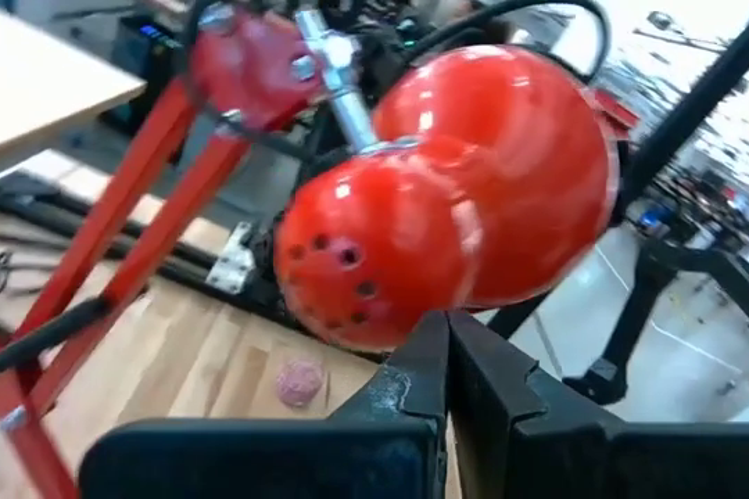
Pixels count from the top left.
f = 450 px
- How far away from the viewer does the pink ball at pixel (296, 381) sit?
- 59.3 cm
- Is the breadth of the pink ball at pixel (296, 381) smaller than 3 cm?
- no
